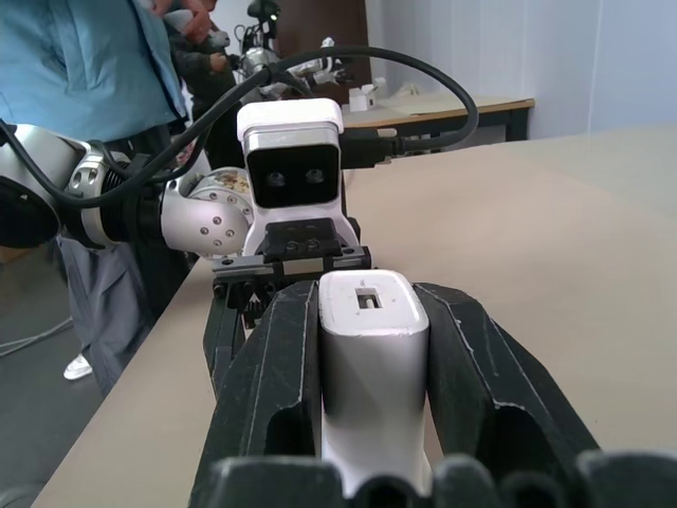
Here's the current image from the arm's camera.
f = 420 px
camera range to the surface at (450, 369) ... 73 mm
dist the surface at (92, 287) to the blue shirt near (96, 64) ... 473 mm
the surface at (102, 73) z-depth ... 875 mm
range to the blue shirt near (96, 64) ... 866 mm
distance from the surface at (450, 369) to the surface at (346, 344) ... 19 mm
